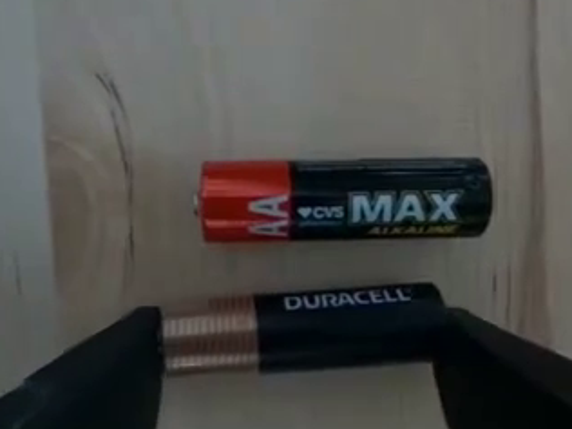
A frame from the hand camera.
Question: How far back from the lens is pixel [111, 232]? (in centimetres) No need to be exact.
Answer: 11 cm

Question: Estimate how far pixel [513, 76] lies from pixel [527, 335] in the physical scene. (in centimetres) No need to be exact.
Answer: 5 cm

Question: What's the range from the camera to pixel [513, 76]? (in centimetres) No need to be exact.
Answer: 11 cm

